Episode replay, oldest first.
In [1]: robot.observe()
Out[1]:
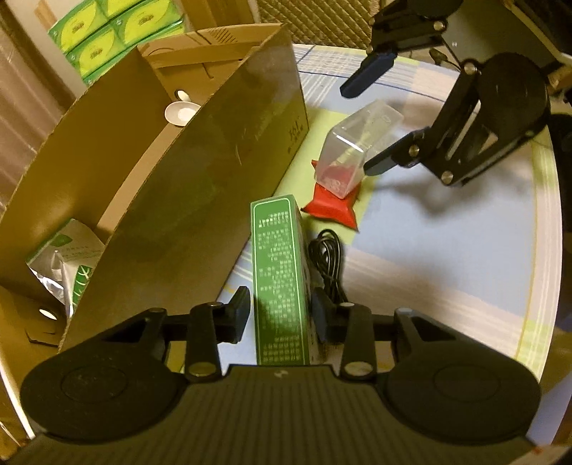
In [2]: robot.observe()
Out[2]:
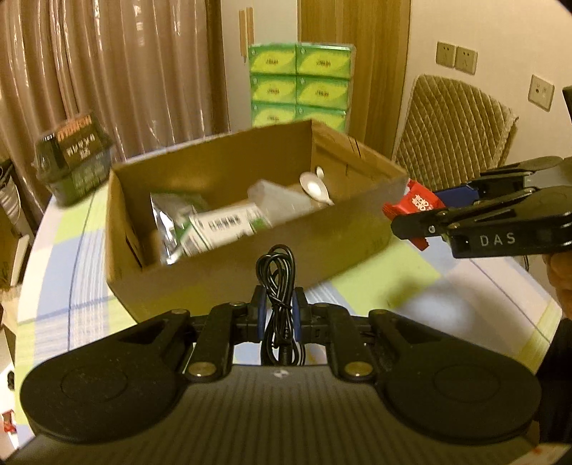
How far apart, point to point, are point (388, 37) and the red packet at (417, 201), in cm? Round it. About 89 centimetres.
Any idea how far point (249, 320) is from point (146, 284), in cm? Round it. About 13 centimetres.
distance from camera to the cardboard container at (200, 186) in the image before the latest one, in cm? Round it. About 14 centimetres.
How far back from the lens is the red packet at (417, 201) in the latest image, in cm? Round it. About 18 centimetres.
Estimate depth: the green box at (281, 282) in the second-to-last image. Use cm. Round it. About 13 centimetres.
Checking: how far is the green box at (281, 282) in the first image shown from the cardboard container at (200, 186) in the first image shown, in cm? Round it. About 7 centimetres.
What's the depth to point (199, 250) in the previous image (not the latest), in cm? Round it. About 16 centimetres.
